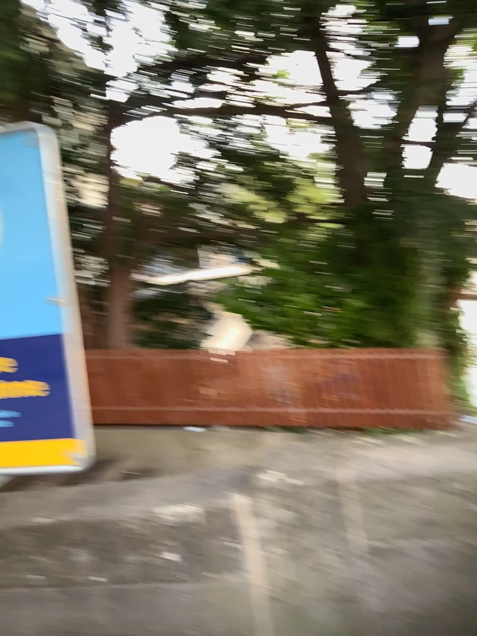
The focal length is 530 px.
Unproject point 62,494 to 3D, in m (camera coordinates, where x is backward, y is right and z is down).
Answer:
(-2.70, -0.90, 0.91)

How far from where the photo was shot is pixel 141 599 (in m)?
2.42

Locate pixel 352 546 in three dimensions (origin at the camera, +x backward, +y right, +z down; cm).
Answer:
(-213, 46, 92)

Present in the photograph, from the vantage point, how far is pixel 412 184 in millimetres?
3916

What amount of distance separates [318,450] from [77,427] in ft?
3.43

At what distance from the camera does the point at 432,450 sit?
2164mm

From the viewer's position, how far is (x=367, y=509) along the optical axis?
2100 millimetres

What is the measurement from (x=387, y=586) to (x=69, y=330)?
1.58 m

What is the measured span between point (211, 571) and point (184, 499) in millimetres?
327

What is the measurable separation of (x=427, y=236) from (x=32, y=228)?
2.53 metres

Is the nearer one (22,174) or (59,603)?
(22,174)

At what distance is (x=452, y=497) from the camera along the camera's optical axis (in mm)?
1998

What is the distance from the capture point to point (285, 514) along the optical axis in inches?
86.9

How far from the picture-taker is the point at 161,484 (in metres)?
2.59

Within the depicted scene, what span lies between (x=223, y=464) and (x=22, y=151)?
1638mm

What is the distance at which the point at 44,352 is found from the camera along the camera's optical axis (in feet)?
6.36

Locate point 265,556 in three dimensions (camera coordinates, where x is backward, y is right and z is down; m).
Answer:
(-2.25, 0.11, 1.02)

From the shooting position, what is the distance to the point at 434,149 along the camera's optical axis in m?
4.39

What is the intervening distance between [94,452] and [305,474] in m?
0.86
